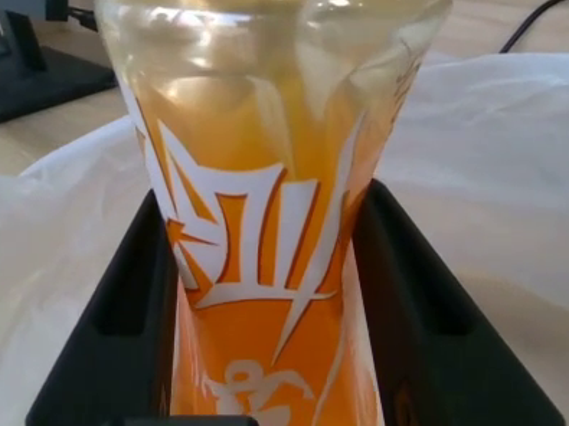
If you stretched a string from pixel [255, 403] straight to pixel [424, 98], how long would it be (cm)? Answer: About 13.1 centimeters.
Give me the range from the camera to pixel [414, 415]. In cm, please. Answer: About 7.9 centimeters.
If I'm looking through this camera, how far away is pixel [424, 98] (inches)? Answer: About 7.3 inches.
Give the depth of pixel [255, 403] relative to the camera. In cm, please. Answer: About 10.9 centimeters.
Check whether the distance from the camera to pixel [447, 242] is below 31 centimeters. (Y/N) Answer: Y.
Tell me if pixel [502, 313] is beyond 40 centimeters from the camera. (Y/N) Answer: N.
